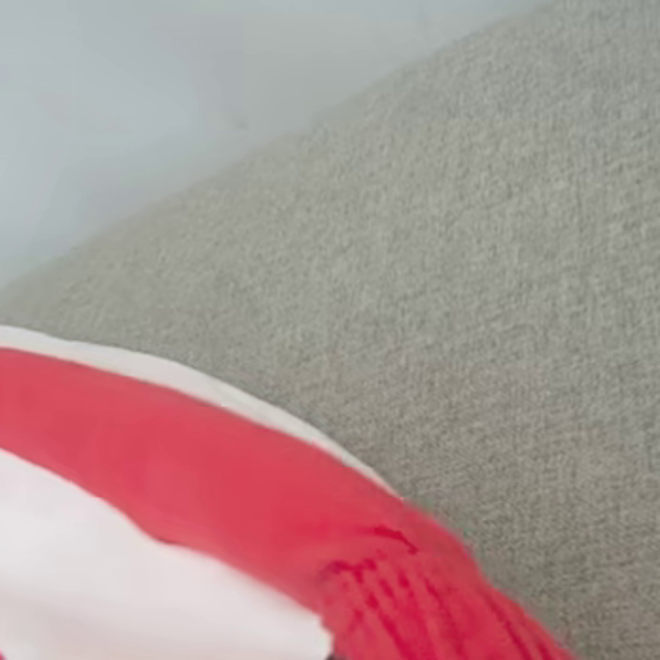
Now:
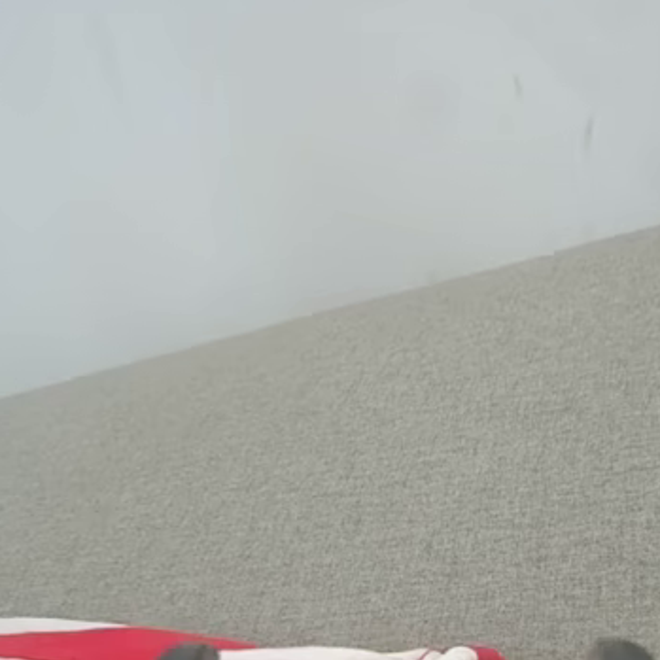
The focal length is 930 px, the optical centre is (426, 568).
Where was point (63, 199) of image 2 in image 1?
out of view
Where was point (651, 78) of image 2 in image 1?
out of view
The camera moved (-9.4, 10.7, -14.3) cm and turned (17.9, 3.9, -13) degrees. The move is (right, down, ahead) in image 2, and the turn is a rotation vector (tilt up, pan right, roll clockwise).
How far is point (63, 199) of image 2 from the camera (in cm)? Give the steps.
Same point in image 1: out of view, so can't triangulate
Depth by eye: about 62.2 cm
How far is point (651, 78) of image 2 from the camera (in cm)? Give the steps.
Same point in image 1: out of view, so can't triangulate
Depth by eye: about 50.1 cm
